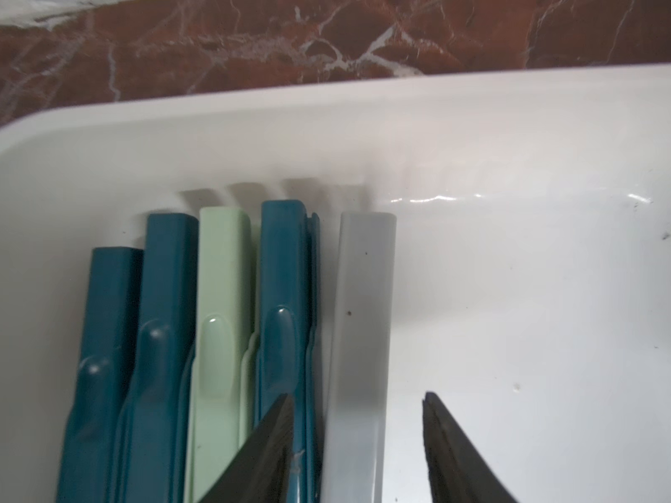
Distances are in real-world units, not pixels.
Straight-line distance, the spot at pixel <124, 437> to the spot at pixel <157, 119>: 13.0 cm.
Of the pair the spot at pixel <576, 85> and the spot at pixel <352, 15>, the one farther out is the spot at pixel <352, 15>.
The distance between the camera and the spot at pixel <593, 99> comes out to 10.7 cm.
